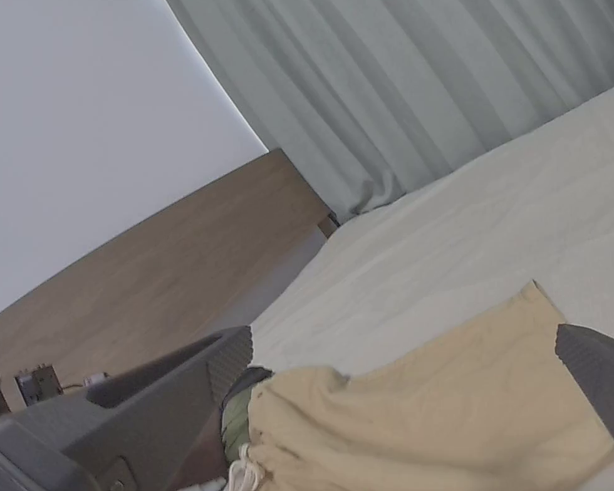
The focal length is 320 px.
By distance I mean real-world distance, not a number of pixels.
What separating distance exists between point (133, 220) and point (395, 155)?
3.299 feet

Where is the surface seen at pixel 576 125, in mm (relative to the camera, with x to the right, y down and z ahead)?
(645, -268, 569)

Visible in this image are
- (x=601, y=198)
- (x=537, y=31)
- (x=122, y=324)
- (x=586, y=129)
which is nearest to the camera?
(x=601, y=198)

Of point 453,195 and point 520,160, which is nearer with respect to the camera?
point 520,160

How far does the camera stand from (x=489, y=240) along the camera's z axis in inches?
19.79

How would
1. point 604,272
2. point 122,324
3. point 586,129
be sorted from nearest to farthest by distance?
point 604,272
point 586,129
point 122,324

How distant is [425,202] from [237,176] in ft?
2.56

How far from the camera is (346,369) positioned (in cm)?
51.2

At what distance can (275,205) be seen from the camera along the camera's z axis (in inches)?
55.21

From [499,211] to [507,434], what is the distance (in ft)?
1.50

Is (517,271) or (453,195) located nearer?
(517,271)

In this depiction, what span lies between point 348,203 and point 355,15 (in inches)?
30.03

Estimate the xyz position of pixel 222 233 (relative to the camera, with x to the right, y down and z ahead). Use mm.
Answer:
(-314, -37, 1251)

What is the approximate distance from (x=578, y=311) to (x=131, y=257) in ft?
3.82

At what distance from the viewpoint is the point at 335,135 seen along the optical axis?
1274mm

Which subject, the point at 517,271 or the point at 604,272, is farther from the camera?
the point at 517,271

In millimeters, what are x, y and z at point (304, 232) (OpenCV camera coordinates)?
(-13, -54, 1427)

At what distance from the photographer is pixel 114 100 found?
1.23 m

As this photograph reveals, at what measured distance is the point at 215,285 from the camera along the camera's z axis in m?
1.18

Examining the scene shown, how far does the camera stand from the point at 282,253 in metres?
1.35

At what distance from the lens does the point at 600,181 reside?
0.36 m

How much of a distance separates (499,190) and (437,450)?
1.905ft

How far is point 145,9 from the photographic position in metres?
1.37
